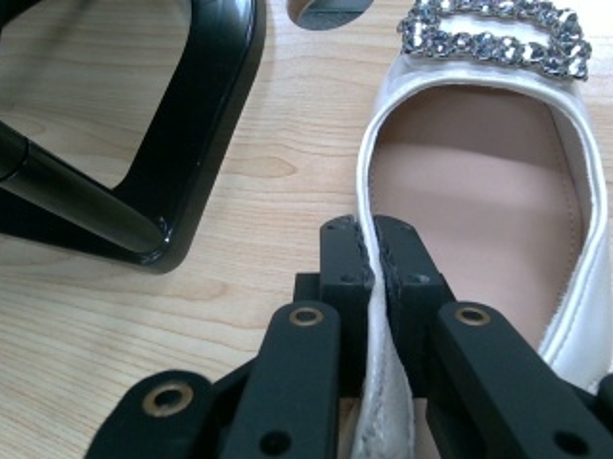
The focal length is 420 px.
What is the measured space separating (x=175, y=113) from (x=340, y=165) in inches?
3.42

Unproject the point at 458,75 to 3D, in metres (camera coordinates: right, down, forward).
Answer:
(0.046, -0.047, 0.123)

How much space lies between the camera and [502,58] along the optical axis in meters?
0.12

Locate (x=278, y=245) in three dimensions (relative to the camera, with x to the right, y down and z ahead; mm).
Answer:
(-11, 7, 174)

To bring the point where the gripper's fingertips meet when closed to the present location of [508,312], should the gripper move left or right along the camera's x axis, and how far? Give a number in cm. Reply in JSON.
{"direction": "right", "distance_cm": 4.6}

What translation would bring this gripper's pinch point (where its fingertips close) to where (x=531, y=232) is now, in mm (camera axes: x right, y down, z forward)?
(60, -5, 23)

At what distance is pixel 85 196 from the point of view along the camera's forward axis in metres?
0.14

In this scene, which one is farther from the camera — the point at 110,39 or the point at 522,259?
the point at 110,39

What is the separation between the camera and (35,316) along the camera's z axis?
201 millimetres

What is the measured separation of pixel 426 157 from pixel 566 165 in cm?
5.0

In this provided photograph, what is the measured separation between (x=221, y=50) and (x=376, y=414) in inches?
7.56

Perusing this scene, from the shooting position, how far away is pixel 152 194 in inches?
7.47

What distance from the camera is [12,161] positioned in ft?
0.39

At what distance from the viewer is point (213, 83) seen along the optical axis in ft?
0.67

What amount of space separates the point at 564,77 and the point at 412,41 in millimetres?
46

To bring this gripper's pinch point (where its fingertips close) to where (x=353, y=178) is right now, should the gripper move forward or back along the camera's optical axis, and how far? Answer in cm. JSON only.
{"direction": "forward", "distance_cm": 6.3}

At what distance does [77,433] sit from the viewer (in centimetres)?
17.2

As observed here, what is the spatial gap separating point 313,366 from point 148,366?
0.13m

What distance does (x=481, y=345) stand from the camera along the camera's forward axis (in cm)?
6.2

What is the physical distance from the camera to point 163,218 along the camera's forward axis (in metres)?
0.18

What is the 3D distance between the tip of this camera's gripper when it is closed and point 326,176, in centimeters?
7.3

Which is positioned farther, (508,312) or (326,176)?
(326,176)

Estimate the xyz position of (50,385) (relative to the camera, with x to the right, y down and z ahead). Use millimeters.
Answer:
(-109, 67, 184)

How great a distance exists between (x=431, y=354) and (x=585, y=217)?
0.09 meters

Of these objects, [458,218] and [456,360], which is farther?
[458,218]

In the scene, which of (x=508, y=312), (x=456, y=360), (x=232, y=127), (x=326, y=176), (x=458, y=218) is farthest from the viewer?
(x=232, y=127)

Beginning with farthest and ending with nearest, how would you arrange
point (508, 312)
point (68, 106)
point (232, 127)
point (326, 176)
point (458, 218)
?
1. point (68, 106)
2. point (232, 127)
3. point (326, 176)
4. point (458, 218)
5. point (508, 312)
